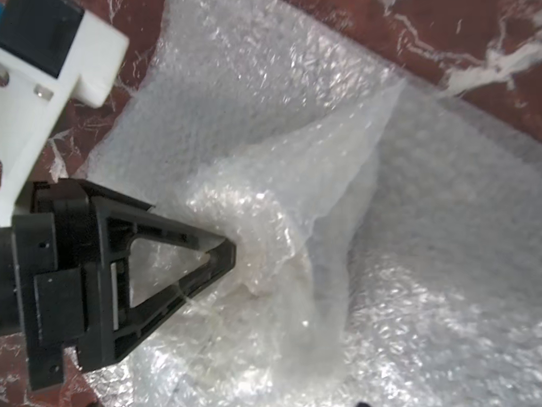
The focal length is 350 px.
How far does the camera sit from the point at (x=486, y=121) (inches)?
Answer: about 9.0 in
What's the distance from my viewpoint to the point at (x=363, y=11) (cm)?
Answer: about 26.3 cm
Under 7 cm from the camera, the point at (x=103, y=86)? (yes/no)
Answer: no
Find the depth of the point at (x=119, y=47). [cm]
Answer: about 14.7 cm
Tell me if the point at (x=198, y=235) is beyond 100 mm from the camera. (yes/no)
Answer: yes
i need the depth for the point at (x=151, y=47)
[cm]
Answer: about 31.9 cm
